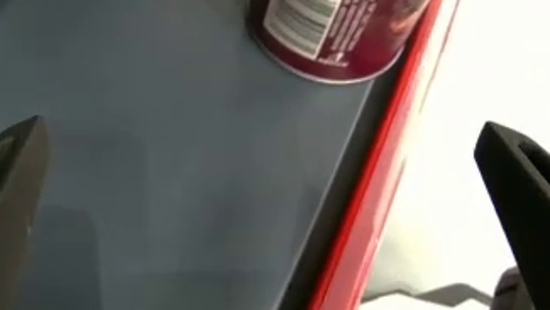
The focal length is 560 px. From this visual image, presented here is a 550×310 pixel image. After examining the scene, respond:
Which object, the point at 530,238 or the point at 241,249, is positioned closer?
the point at 530,238

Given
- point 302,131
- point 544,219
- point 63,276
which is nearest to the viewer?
point 544,219

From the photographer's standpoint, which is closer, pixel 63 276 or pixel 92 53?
pixel 63 276

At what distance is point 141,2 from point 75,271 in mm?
113

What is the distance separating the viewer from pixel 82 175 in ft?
0.60

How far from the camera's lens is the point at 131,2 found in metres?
0.22

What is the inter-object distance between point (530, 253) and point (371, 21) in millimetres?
107

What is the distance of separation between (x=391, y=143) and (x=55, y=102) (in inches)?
4.90

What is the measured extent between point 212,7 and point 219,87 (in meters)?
0.04

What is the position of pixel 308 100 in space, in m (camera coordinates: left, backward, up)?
(-0.012, -0.207, 0.020)

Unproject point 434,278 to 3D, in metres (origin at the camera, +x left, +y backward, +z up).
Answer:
(-0.283, -1.025, -0.224)

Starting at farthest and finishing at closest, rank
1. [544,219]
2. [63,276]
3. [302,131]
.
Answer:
[302,131], [63,276], [544,219]

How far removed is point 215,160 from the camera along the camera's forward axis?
0.19 m

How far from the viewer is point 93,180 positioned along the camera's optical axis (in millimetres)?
182

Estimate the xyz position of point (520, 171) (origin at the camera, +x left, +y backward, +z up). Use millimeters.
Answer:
(-49, -117, -4)

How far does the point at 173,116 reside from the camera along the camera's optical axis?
198 mm

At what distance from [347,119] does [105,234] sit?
0.314 feet

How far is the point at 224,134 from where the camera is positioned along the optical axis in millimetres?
197

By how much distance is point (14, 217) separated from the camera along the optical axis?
0.10 metres

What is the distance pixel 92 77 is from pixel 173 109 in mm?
33

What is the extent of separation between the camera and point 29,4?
212mm

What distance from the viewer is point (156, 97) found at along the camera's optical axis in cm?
20.1

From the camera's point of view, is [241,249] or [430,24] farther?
[430,24]
